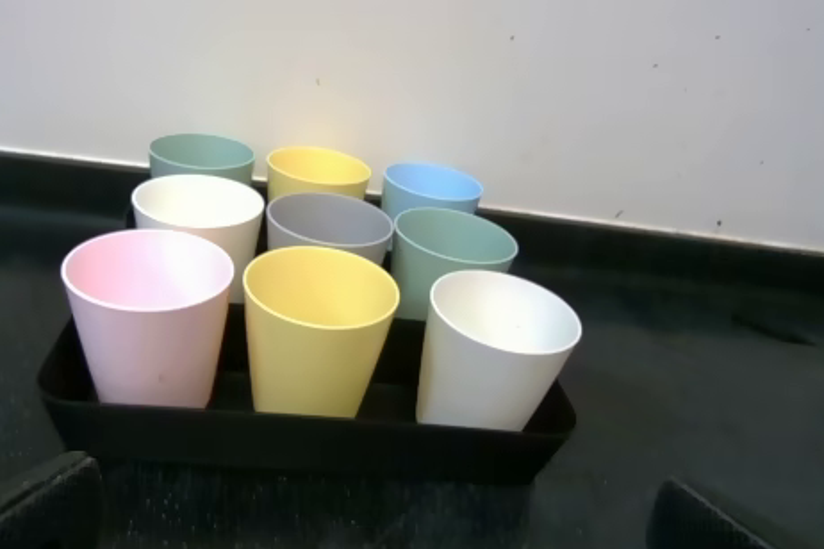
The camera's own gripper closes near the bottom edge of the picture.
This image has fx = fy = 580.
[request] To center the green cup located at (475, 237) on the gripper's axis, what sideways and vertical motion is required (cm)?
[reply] right: 6.5 centimetres and down: 4.5 centimetres
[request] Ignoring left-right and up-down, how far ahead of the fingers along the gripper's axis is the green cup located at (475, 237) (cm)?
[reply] 29.4 centimetres
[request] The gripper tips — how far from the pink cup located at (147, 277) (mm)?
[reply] 228 millimetres
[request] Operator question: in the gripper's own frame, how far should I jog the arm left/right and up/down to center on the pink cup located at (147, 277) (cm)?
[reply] left: 11.4 centimetres and down: 3.6 centimetres
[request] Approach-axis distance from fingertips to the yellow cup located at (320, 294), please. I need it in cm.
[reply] 20.6 centimetres
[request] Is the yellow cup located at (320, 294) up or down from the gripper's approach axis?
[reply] down
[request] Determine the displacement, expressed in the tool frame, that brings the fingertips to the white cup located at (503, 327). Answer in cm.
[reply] right: 7.0 centimetres, down: 6.4 centimetres and forward: 20.5 centimetres
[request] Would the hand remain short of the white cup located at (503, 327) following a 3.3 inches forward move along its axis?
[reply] yes
